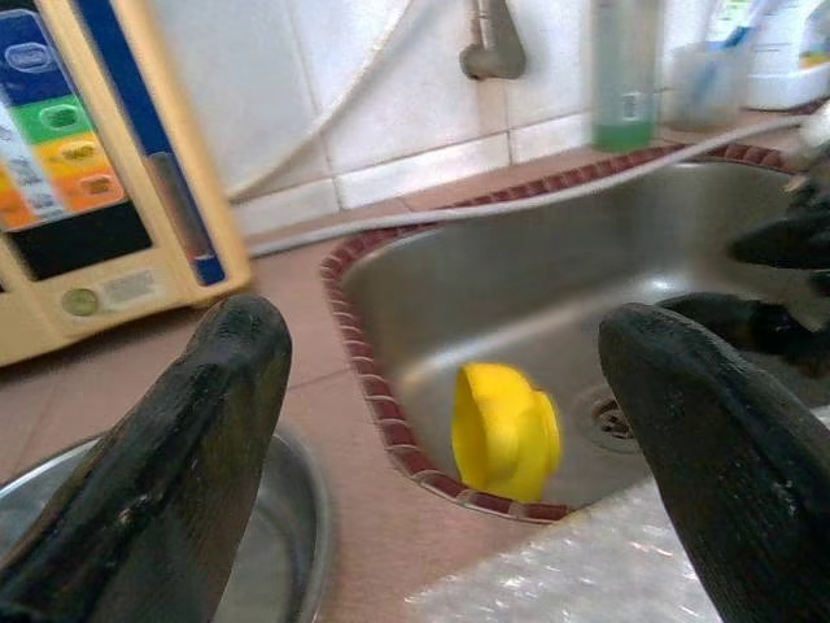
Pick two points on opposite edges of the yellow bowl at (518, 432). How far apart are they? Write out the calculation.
Physical size ≈ 7.1 cm
Endpoints: (453, 428), (559, 436)
Size in the image = √((559 - 453)² + (436 - 428)²) = 106 px
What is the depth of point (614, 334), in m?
0.098
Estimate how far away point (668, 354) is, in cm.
8.1
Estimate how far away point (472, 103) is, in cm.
51.6
